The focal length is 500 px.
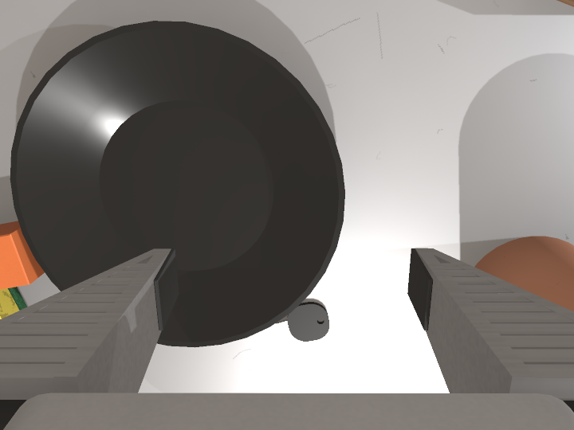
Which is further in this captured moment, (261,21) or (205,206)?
(205,206)

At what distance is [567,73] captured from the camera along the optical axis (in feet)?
0.790

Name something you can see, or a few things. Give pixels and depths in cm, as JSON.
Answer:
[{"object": "key", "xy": [302, 323], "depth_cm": 28.4}, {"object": "plate", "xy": [181, 174], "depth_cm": 26.0}, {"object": "cube", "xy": [16, 258], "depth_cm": 25.2}]

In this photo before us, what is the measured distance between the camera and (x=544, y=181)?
25.7 cm

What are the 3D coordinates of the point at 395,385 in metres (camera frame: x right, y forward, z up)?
(0.064, 0.297, -0.101)

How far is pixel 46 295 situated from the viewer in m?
0.289

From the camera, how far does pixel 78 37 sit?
0.806 feet

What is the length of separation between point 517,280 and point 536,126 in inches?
3.06

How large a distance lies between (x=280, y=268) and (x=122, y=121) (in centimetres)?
11.0

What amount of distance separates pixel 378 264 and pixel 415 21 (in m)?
0.125

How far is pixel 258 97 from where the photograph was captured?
0.780ft

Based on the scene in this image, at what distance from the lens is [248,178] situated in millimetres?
259

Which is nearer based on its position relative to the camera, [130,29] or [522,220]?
[130,29]

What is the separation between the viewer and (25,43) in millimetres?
248

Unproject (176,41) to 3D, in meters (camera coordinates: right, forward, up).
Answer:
(-0.049, 0.225, 0.078)

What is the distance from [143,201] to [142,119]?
0.140 ft

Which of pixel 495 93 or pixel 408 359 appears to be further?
pixel 408 359

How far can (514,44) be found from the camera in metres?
0.238
